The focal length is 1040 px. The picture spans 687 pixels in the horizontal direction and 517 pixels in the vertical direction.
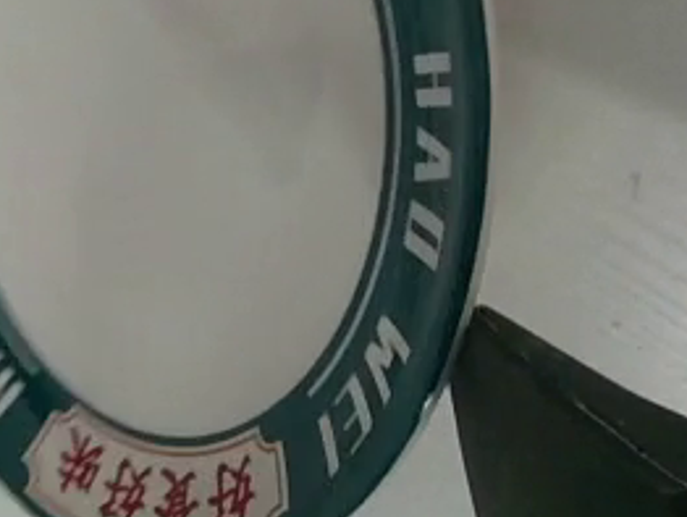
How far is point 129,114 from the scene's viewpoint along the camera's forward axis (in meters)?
0.225

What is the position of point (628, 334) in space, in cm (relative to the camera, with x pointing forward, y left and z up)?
(20.1, -5.2, -1.4)

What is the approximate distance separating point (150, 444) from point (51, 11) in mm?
102

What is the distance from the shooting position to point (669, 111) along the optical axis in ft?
0.596

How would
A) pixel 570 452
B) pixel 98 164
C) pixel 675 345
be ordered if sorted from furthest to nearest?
1. pixel 98 164
2. pixel 675 345
3. pixel 570 452

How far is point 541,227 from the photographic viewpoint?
0.655 feet

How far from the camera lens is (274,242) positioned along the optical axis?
220mm

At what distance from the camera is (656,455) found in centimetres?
9.4

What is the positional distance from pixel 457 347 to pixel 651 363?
6.5 centimetres

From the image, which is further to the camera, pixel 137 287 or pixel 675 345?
pixel 137 287

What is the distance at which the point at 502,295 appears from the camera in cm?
20.9

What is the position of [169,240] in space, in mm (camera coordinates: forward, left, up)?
(233, 40, 4)

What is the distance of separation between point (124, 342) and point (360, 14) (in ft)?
0.338

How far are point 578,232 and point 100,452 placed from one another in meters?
0.121

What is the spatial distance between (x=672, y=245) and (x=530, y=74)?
3.9cm

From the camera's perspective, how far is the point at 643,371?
0.663 ft

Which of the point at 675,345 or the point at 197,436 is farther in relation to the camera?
the point at 197,436

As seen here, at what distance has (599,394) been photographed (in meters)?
0.110

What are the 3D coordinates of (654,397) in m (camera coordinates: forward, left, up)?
(0.203, -0.057, -0.025)

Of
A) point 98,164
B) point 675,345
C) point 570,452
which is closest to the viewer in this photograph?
point 570,452

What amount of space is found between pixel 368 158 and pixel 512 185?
0.090 ft

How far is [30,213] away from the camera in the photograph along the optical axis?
0.816 ft

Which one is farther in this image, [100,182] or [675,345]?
[100,182]
